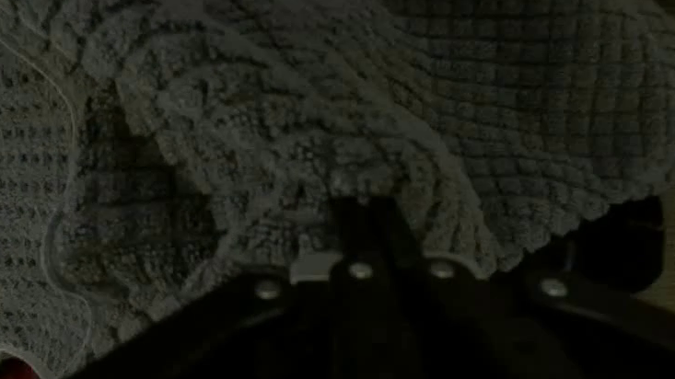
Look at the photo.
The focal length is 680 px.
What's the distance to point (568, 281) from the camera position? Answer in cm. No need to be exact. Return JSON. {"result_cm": 13}
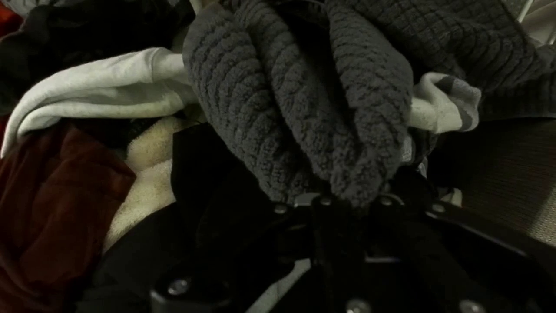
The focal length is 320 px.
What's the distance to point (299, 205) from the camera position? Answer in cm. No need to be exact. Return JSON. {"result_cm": 13}
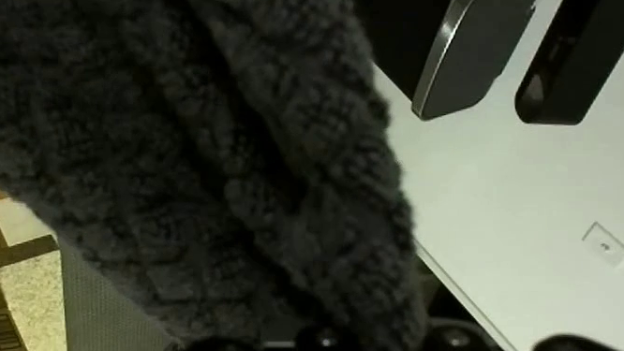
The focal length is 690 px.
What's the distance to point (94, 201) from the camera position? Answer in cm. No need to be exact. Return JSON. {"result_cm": 15}
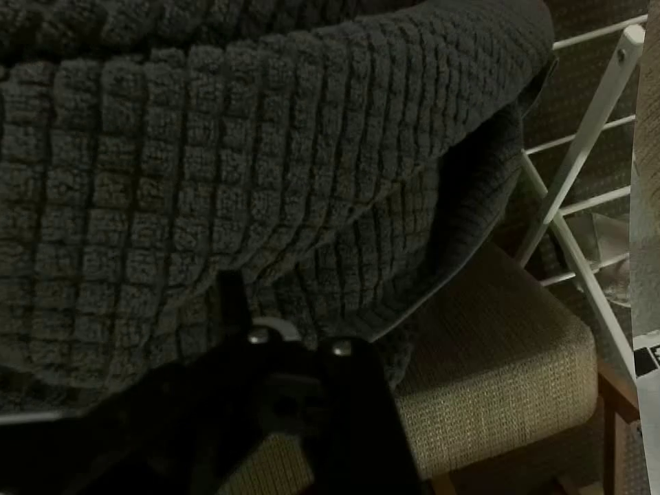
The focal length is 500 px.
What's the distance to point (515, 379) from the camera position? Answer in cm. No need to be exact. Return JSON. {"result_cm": 47}
